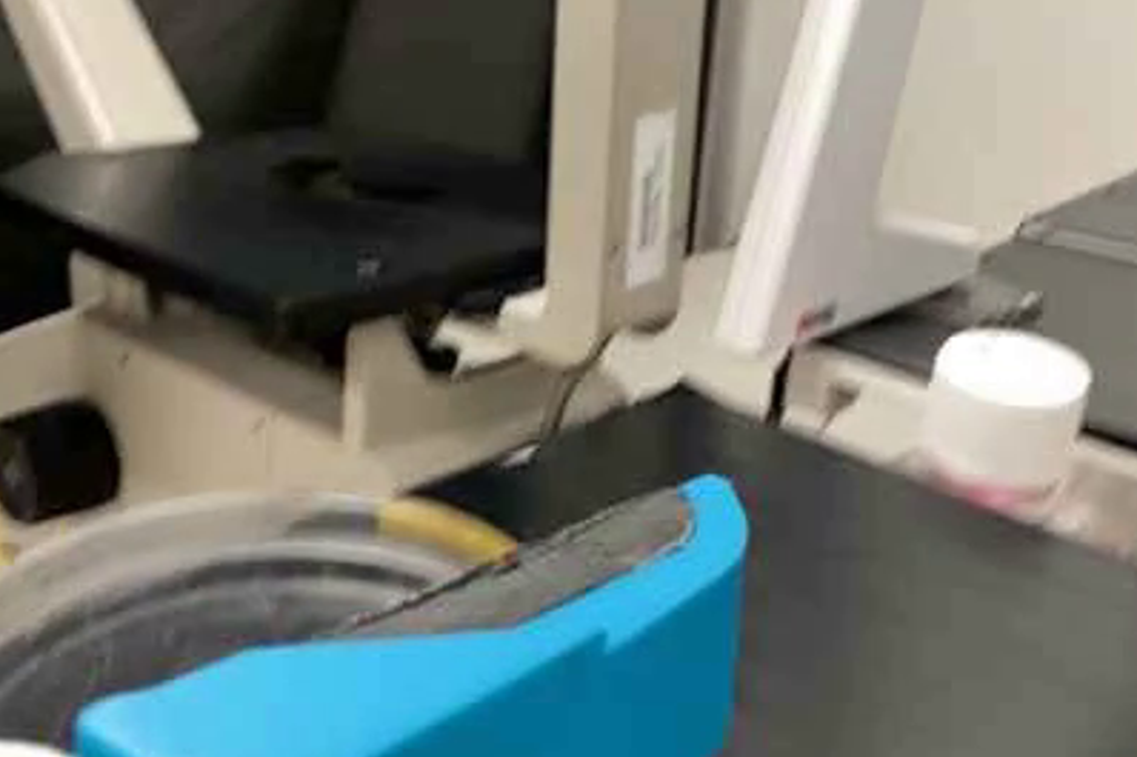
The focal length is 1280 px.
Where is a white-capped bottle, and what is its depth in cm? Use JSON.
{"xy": [1009, 401], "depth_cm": 32.5}
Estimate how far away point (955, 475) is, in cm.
33.8
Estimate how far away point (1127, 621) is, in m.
0.274
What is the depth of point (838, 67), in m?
0.389
